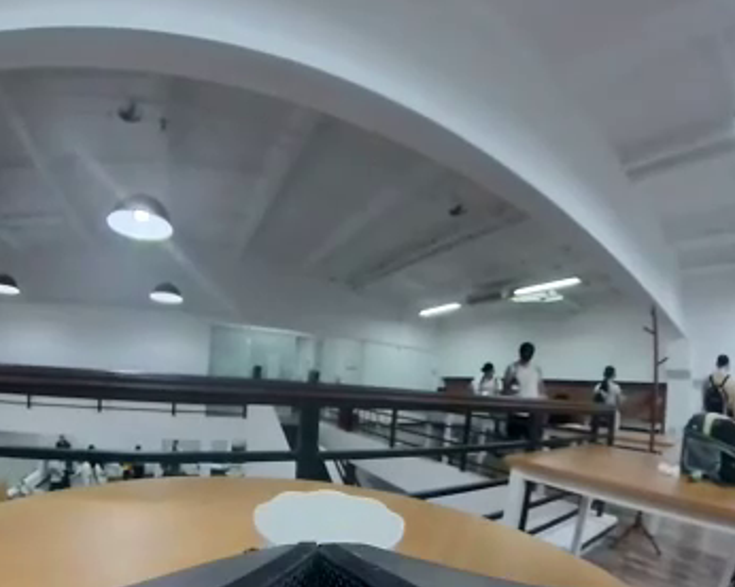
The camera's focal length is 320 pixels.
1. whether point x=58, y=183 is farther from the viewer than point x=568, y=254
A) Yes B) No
B
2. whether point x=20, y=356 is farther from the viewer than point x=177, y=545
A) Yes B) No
A
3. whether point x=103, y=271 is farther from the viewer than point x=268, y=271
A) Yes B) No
B
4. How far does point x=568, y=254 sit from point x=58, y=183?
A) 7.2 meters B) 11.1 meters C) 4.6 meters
A
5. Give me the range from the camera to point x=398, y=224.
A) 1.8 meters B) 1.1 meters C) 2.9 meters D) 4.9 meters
D
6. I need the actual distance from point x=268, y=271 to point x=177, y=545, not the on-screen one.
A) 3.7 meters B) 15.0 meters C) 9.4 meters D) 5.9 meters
D
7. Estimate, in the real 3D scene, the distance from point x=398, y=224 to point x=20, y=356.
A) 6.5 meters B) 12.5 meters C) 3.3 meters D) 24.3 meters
A
